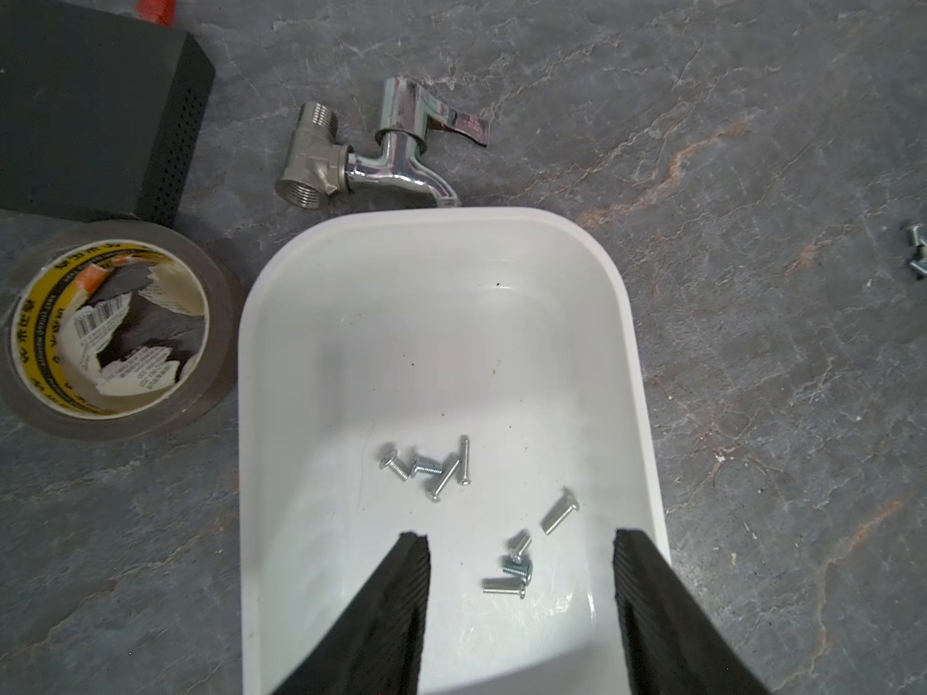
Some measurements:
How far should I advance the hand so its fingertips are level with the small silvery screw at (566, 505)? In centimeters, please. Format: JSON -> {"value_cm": 9}
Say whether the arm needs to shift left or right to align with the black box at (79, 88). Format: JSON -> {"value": "left"}
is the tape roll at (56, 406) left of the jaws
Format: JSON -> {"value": true}
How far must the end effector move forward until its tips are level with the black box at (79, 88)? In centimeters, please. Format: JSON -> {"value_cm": 16}
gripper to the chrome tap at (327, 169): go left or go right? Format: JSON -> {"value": "left"}
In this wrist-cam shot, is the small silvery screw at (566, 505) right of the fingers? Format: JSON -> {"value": true}
